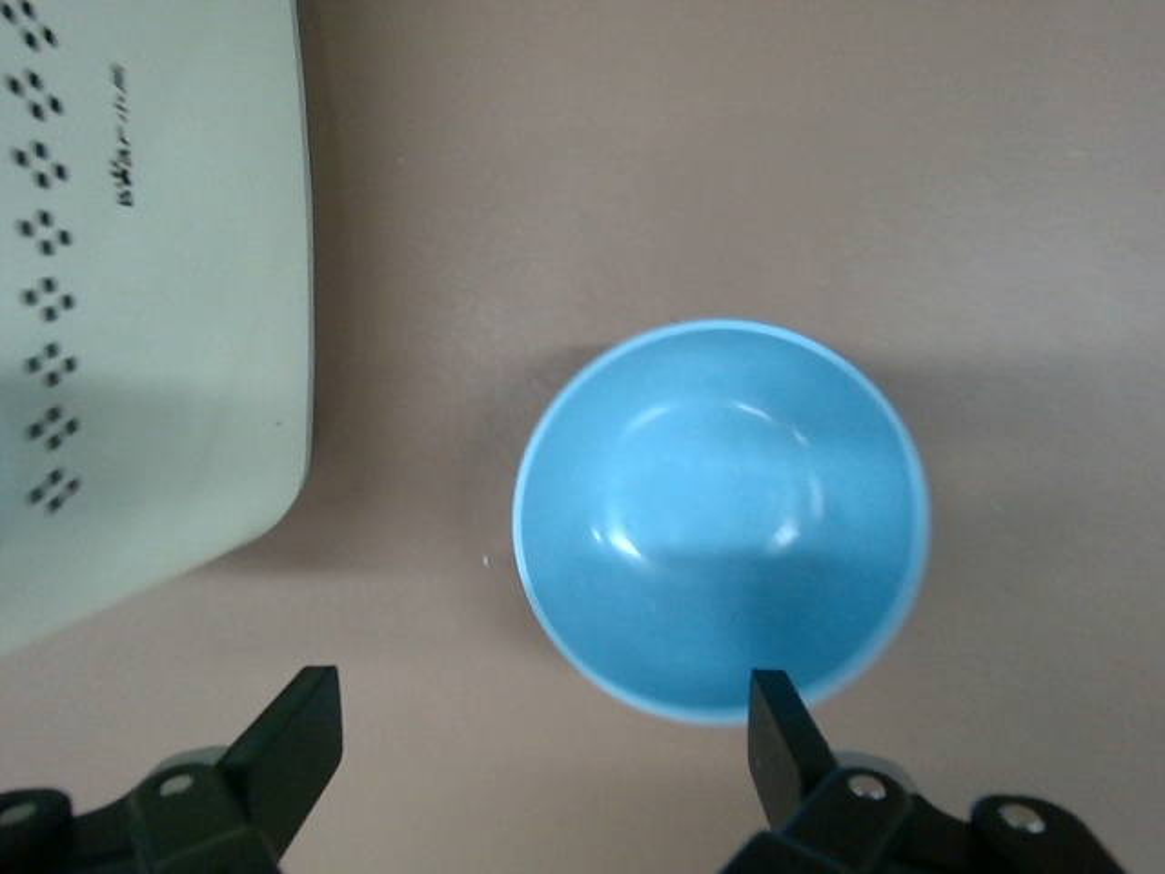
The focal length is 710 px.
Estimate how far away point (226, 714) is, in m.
0.297
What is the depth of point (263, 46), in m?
0.216
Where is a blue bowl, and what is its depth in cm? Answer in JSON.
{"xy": [721, 510], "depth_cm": 26.0}
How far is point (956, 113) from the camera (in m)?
0.262
